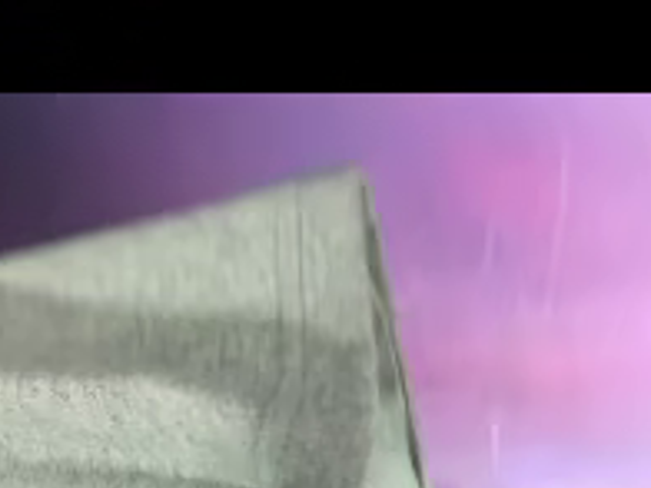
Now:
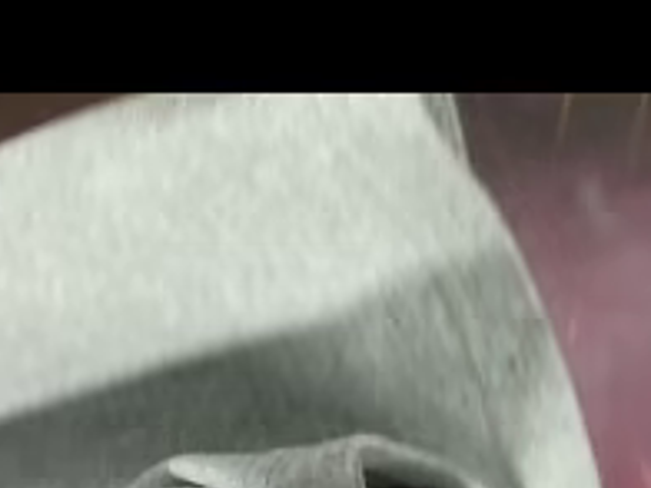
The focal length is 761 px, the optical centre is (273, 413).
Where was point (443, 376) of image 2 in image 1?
out of view
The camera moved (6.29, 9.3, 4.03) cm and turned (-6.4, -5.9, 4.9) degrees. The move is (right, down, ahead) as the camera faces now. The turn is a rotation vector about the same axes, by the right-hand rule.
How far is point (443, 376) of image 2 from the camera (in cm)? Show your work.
Match in image 1: out of view, so can't triangulate
Depth by eye ≈ 22.3 cm
